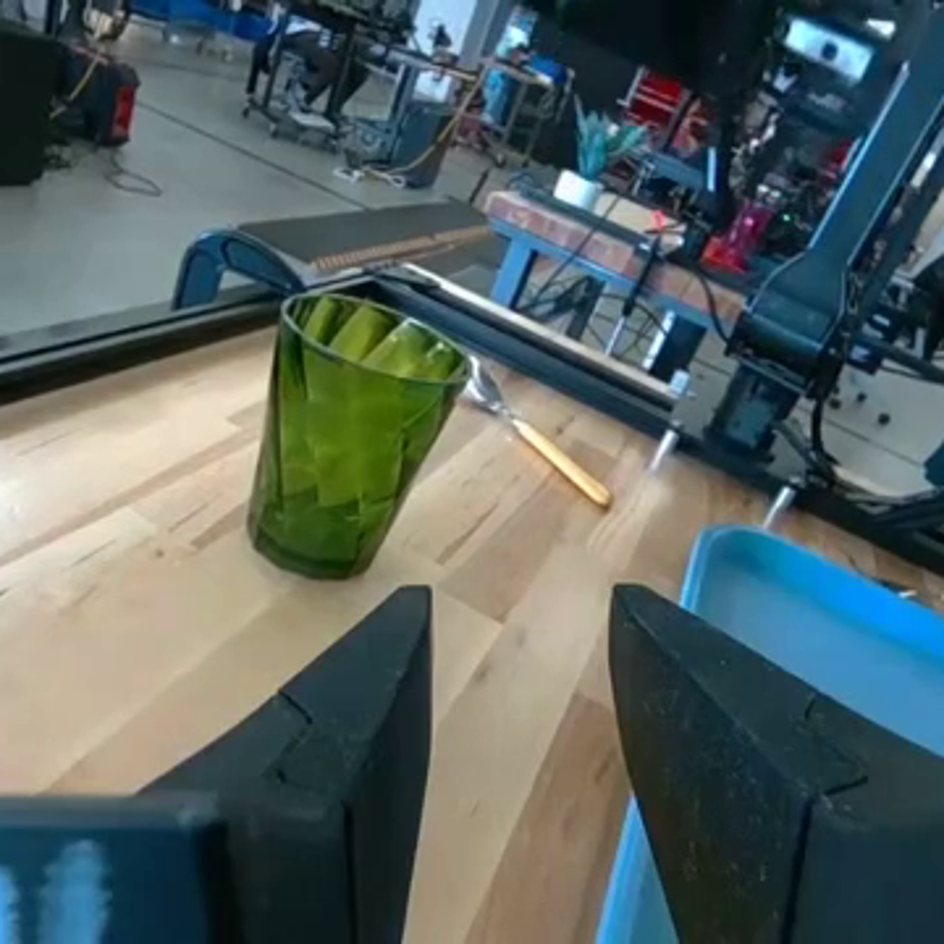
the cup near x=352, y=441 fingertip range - 26.7 cm.
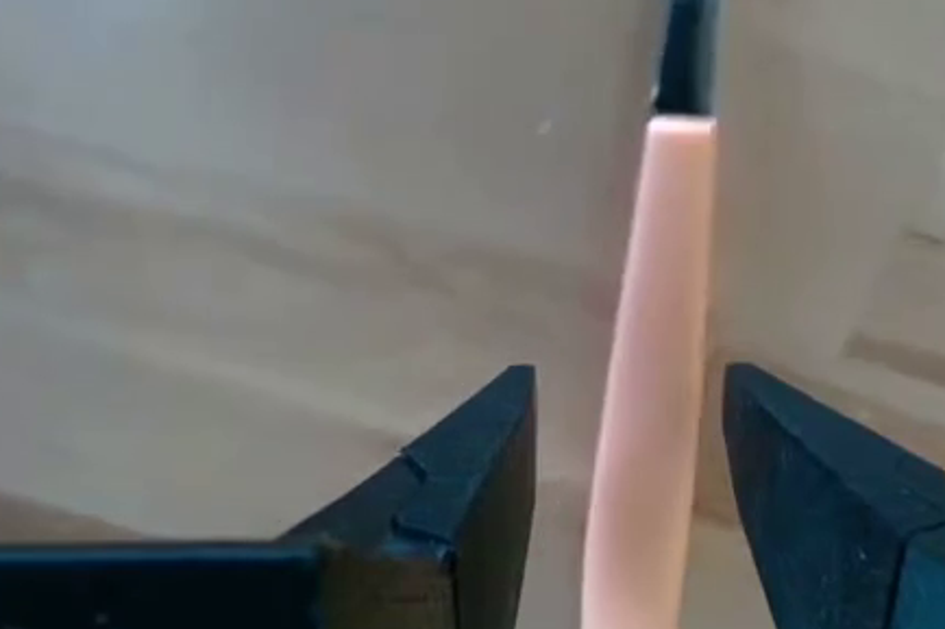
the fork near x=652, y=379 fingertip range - 1.6 cm.
